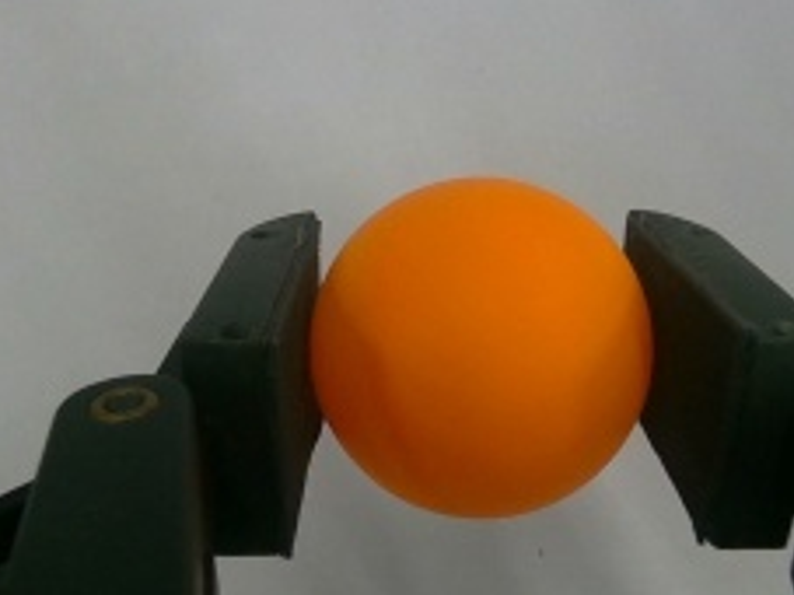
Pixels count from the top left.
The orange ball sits 8.5 cm from the camera.
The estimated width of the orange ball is 4.1 cm.
